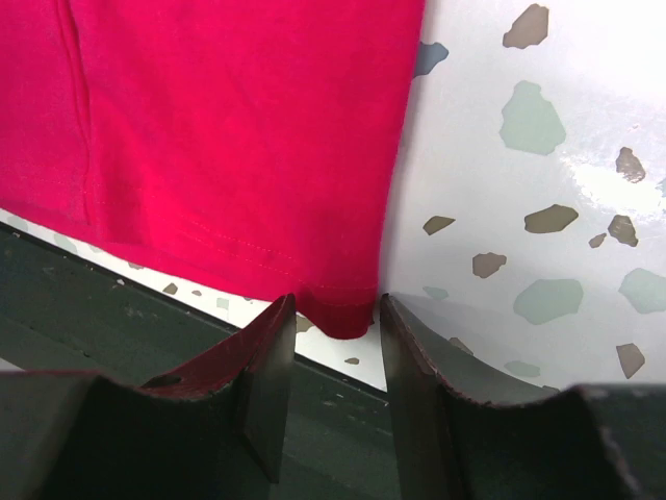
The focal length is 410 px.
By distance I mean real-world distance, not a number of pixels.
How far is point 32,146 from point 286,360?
0.482ft

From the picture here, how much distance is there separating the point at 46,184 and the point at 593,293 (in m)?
0.218

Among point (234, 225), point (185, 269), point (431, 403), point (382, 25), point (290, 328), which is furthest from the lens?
point (185, 269)

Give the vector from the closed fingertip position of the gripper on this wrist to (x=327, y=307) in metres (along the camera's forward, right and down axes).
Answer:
(0.003, -0.004, 0.001)

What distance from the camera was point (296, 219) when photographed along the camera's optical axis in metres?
0.139

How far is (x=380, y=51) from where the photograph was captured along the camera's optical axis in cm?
10.8

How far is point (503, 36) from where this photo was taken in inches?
4.01

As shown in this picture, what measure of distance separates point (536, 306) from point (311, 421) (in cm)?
11.5

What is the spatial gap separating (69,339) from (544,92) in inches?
10.23

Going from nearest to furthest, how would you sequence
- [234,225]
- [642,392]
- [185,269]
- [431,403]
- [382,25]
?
[642,392] < [431,403] < [382,25] < [234,225] < [185,269]

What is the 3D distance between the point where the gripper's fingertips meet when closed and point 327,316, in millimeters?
8

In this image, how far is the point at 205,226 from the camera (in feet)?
0.516

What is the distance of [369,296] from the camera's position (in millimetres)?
147

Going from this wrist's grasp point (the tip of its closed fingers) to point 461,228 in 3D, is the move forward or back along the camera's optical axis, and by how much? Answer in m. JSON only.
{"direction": "back", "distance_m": 0.021}

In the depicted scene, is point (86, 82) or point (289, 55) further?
point (86, 82)

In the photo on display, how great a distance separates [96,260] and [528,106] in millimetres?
197

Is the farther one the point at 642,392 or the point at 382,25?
the point at 382,25

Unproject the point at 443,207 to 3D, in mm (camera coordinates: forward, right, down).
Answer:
(127, 32, -15)

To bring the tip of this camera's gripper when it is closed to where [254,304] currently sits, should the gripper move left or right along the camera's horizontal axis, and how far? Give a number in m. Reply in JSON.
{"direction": "left", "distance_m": 0.036}

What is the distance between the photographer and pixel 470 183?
121 millimetres

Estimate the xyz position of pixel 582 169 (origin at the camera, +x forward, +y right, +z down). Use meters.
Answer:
(0.109, 0.065, -0.023)

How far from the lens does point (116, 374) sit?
0.758 feet

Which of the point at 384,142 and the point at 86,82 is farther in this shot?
the point at 86,82

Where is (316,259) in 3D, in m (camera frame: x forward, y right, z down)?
(0.143, -0.009, 0.001)

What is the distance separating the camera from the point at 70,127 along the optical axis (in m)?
0.159

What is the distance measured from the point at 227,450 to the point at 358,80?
0.096 meters

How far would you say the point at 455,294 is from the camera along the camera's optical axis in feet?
0.457
